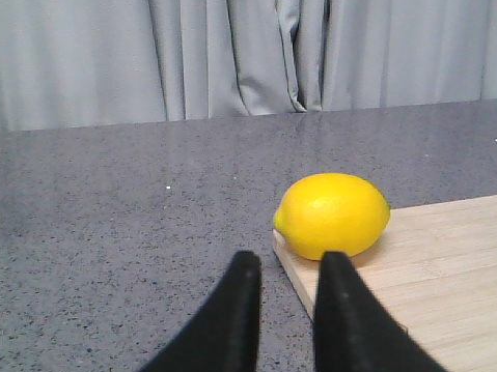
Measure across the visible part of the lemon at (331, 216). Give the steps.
Physical span ≈ 8.6 cm
Edge pixels: (274, 216), (389, 216)
Apparent span = 389 - 274 = 115 px
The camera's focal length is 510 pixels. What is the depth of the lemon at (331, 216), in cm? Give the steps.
Depth = focal length · physical span / apparent span = 510 · 8.6 / 115 = 38.1 cm
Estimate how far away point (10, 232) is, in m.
0.440
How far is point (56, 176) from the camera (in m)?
0.543
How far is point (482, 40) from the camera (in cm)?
83.9
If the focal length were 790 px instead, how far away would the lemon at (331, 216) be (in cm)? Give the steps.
Depth = focal length · physical span / apparent span = 790 · 8.6 / 115 = 59.1 cm
